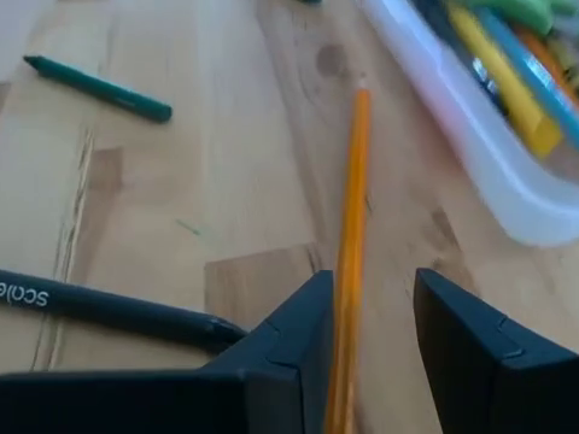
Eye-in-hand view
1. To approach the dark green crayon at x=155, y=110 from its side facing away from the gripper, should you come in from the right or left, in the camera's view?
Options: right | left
left
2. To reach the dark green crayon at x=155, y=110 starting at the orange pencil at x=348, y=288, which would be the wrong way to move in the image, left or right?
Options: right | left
right
